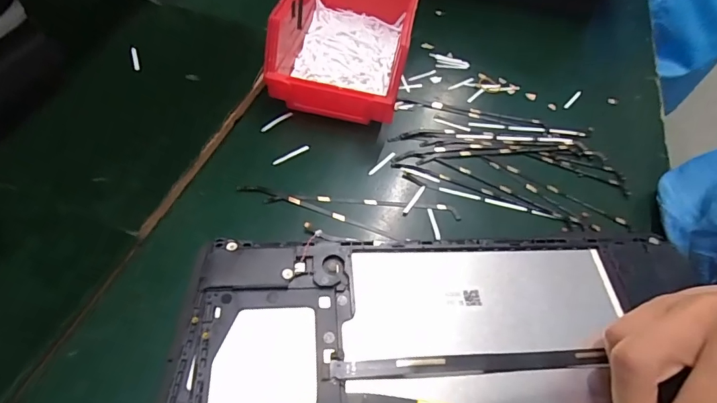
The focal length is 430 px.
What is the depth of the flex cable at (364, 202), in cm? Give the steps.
Edge pixels: (236, 188), (459, 213)
Physical size ≈ 16.3 cm
Size in the image = √((459 − 236)² + (213 − 188)²) = 224 px
Distance = focal length × physical size / size in the image = 430 × 16.3 / 224 = 31.3 cm
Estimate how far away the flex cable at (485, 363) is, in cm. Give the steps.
Edge pixels: (330, 372), (606, 358)
Physical size ≈ 11.8 cm
Size in the image = √((606 − 330)² + (372 − 358)²) = 276 px
Distance = focal length × physical size / size in the image = 430 × 11.8 / 276 = 18.4 cm
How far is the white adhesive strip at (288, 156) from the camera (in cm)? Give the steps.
Edge pixels: (271, 164), (309, 146)
Physical size ≈ 3.3 cm
Size in the image = √((309 − 271)² + (164 − 146)²) = 42 px
Distance = focal length × physical size / size in the image = 430 × 3.3 / 42 = 33.8 cm
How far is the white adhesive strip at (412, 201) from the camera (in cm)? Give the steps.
Edge pixels: (424, 186), (402, 215)
Physical size ≈ 2.7 cm
Size in the image = √((424 − 402)² + (215 − 186)²) = 36 px
Distance = focal length × physical size / size in the image = 430 × 2.7 / 36 = 32.2 cm
